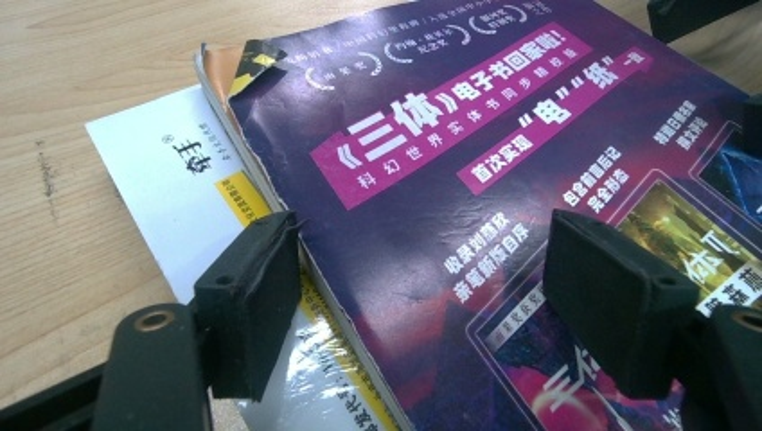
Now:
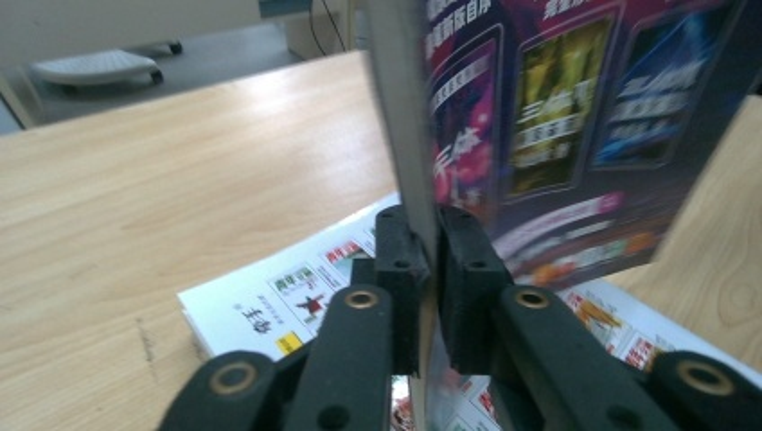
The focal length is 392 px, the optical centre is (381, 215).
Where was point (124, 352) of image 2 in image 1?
[14, 182]
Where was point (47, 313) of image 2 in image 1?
out of view
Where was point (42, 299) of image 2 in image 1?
out of view
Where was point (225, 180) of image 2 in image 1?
out of view
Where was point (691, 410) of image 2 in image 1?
on the gripper
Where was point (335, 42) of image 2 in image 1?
out of view
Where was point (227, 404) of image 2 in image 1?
on the gripper
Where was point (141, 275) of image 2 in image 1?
[49, 87]
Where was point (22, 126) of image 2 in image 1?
out of view
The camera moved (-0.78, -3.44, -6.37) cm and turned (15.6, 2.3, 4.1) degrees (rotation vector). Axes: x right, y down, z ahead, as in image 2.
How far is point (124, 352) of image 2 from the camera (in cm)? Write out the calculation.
In image 1: (14, 182)
Lens distortion: small
With the camera's turn undone = (14, 182) rotated by (-15.6, -2.3, -4.1) degrees = (-24, 319)
Shift in x = -24 - 124 = -148 px
Pixels from centre = -24 - 381 = -405 px
Depth = (focal length · move right - pixels from centre · move ahead) / shift = (392 · (-0.78) - (-405) · (-6.37)) / (-148) = (-305.76 - 2579.85) / (-148) = -2885.61 / (-148) = 19.5 cm
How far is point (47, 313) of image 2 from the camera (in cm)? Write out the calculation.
In image 1: out of view, so can't triangulate
Estimated depth ≈ 21.1 cm
